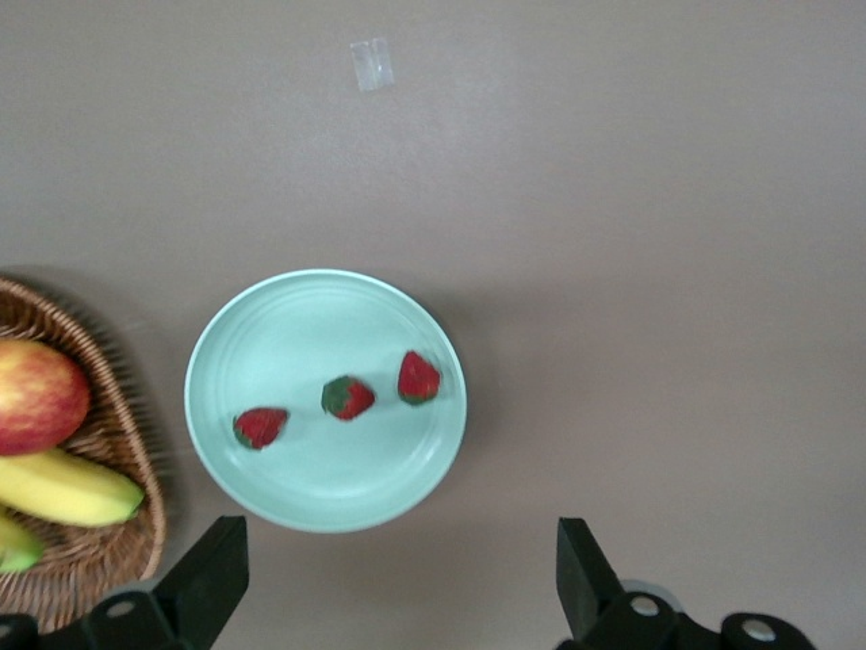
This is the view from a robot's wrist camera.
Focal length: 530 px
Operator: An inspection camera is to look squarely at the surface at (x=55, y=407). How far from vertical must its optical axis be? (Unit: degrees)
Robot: 65
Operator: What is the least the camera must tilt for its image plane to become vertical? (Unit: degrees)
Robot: 77
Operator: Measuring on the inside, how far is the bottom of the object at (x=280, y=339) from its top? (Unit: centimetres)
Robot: 2.2
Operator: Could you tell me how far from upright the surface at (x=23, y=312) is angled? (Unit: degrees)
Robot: 52
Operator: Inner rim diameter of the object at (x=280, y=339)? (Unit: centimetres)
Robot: 19.1
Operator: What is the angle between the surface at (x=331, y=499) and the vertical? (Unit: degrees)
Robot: 62
